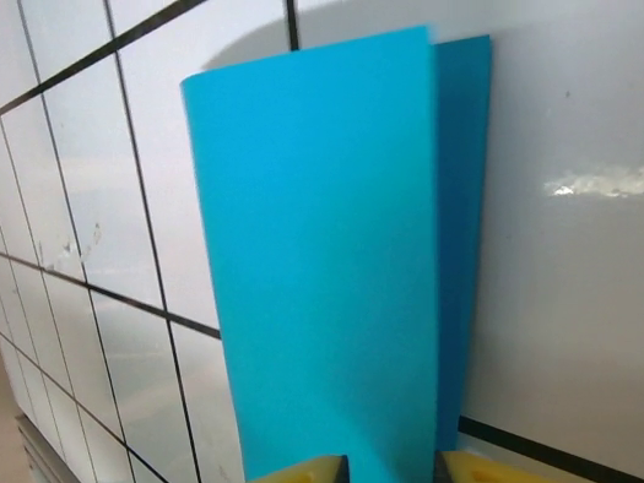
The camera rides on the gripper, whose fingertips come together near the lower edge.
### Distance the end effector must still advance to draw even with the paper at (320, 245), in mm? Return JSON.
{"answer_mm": 33}

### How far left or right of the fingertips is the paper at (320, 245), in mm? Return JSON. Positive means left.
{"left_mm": 16}

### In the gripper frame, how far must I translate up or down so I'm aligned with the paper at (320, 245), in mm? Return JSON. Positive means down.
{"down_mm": -35}

